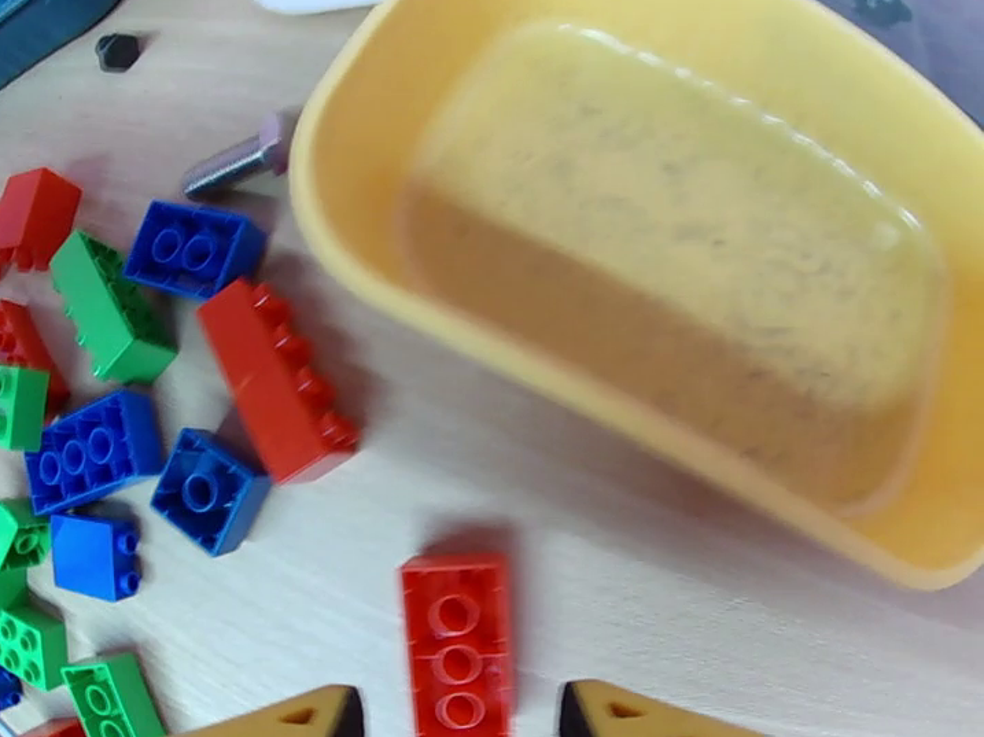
1. If the arm must stay on the far side of the single red brick at (456, 652) from the screw at (236, 159), which side of the single red brick at (456, 652) should it be on, left or right?
right
2. Poking the single red brick at (456, 652) so it drifts toward the screw at (236, 159): right or left side, as the camera sees it?
right
